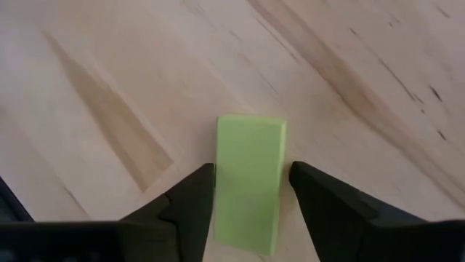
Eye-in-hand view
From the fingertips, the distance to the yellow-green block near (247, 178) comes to 15 mm.
